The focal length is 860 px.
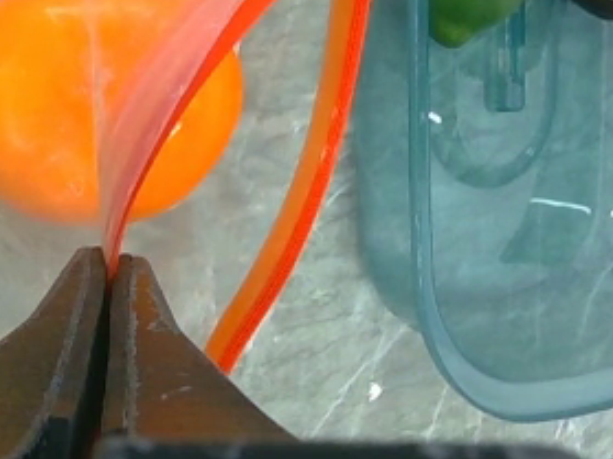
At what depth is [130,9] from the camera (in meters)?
0.24

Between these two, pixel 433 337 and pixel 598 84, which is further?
pixel 598 84

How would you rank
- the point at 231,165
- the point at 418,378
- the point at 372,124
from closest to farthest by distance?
the point at 231,165 < the point at 372,124 < the point at 418,378

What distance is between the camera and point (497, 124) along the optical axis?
18.59 inches

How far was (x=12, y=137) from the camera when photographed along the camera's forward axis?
23.0cm

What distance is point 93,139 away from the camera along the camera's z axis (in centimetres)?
23.5

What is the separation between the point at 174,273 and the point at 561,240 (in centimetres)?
24.5

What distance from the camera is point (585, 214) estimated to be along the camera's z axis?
0.52 metres

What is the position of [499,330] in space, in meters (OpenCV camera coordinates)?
(0.102, 0.054, 0.497)

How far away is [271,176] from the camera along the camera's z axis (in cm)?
39.4

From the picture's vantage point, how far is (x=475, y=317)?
0.48 meters

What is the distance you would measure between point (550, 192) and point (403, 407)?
0.479 feet

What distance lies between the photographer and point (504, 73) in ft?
1.54

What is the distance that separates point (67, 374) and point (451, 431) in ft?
1.38

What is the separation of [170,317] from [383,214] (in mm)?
328

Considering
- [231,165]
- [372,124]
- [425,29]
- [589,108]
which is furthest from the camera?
[589,108]

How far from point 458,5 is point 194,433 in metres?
0.33

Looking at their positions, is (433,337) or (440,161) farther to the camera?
(440,161)

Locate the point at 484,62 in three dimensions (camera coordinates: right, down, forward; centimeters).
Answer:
(9.0, -8.7, 46.0)

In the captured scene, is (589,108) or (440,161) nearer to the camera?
(440,161)

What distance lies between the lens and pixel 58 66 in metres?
0.23

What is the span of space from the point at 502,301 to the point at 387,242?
0.297ft

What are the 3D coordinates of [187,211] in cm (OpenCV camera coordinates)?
(-5.2, -0.8, 37.1)
